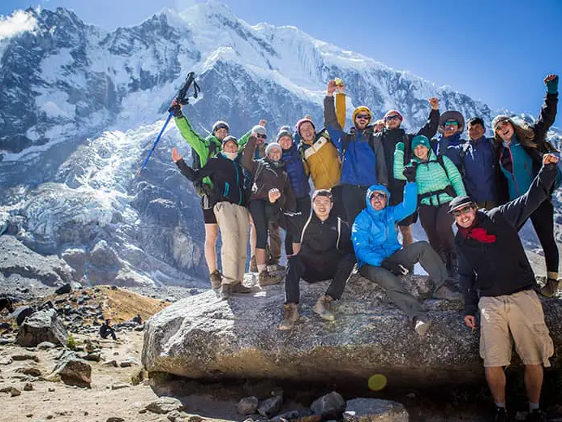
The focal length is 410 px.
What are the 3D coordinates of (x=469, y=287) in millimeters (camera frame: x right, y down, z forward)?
(2598, 1058, 5614)

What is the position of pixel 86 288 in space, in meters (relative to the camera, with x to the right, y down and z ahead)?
(-14.29, 5.69, 30.52)

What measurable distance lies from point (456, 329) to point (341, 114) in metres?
5.11

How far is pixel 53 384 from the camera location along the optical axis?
7.80m

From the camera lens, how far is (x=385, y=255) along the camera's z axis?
666 cm

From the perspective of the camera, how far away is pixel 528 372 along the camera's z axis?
5.05 meters

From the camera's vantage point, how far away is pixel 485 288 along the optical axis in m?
5.31

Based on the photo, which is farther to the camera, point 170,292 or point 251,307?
point 170,292

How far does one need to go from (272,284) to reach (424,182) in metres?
3.60

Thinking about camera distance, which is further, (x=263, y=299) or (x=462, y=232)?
(x=263, y=299)

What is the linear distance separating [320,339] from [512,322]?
9.06ft

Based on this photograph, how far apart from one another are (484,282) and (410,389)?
2.41 m

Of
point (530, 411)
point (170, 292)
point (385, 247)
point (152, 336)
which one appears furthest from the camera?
point (170, 292)

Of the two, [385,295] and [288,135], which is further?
[288,135]

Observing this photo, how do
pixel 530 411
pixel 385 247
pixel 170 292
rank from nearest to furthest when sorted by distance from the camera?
pixel 530 411 → pixel 385 247 → pixel 170 292

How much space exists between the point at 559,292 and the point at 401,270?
9.46ft

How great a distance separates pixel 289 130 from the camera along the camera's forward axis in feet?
28.9

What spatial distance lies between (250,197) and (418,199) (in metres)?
3.24

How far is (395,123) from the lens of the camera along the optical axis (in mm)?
8254

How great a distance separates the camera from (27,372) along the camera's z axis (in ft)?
28.0

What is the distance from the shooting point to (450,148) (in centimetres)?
763

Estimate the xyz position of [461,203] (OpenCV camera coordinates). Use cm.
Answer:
(239, -10, 538)

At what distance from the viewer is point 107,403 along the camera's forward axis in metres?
6.71
